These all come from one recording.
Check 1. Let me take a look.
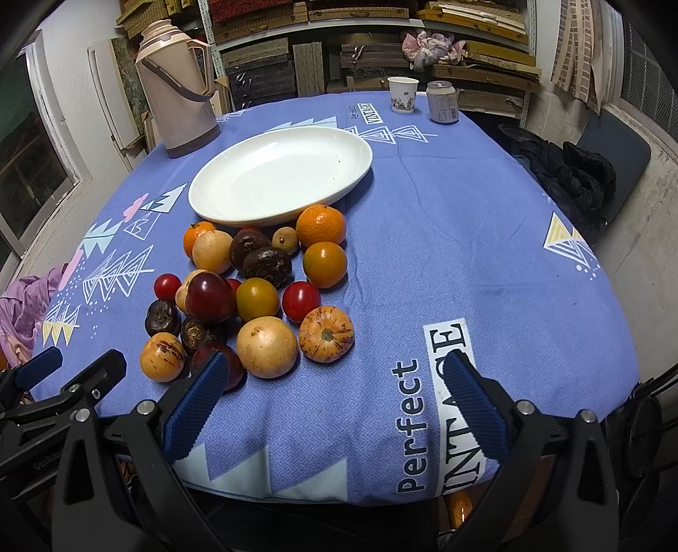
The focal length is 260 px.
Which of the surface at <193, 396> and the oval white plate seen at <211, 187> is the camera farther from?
the oval white plate seen at <211, 187>

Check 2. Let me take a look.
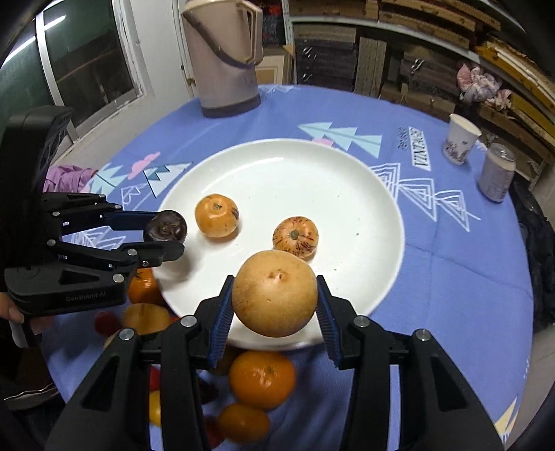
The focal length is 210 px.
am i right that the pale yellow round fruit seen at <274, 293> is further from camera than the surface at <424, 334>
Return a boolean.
true

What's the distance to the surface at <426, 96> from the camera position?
about 80.1 cm

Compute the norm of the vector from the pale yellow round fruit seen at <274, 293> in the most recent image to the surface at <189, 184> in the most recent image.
about 20.9 cm

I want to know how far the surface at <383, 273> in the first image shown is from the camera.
about 23.2 cm

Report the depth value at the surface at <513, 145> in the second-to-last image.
about 101.4 cm

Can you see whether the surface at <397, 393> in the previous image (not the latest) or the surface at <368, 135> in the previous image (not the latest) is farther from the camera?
the surface at <368, 135> in the previous image (not the latest)

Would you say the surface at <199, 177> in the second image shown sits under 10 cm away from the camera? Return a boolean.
false

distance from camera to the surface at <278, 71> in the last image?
about 107.7 cm

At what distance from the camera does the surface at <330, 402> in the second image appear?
about 12.1 cm

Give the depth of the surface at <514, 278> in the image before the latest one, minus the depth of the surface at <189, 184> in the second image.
-4.0 cm

